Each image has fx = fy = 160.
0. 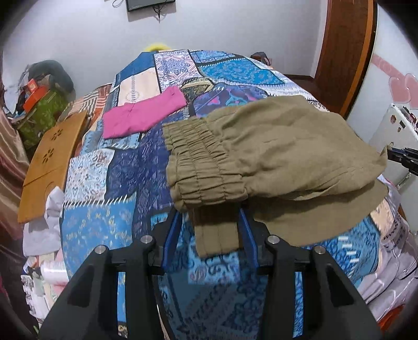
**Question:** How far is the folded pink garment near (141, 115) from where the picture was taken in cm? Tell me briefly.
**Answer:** Around 41.5 cm.

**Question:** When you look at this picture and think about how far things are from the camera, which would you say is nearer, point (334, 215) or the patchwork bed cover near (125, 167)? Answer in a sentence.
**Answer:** Point (334, 215) is closer to the camera.

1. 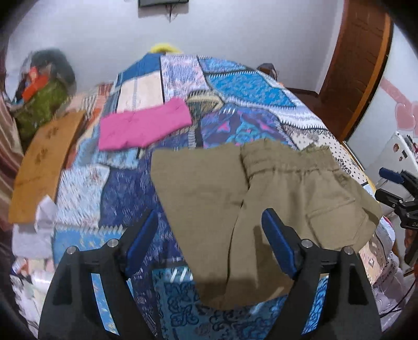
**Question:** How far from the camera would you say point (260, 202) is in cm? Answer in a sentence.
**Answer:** That's 16.0 cm.

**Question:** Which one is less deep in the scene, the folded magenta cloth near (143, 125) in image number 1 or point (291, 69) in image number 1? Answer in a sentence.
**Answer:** The folded magenta cloth near (143, 125) in image number 1 is closest.

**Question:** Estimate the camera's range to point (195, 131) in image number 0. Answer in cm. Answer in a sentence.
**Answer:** I'd estimate 17.1 cm.

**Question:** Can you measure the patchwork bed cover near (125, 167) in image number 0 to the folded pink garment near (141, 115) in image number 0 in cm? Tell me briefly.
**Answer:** Roughly 20.0 cm in a straight line.

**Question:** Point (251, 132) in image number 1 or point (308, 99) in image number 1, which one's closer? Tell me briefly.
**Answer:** Point (251, 132) in image number 1, by the look of it.

